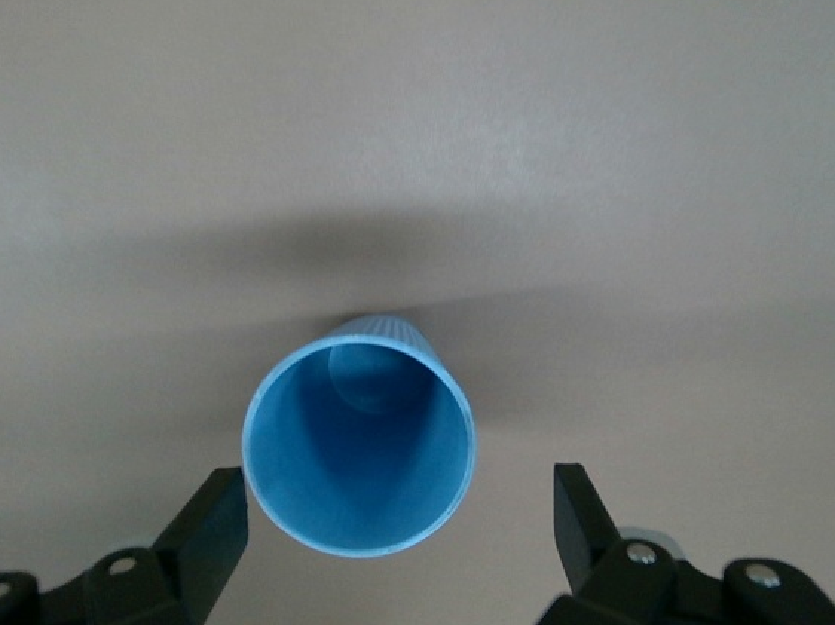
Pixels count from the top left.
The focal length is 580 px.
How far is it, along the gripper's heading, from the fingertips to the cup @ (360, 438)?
~12.0 cm

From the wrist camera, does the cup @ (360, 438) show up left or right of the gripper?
Left

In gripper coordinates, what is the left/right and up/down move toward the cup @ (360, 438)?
Left by 2.7 cm, down by 3.8 cm

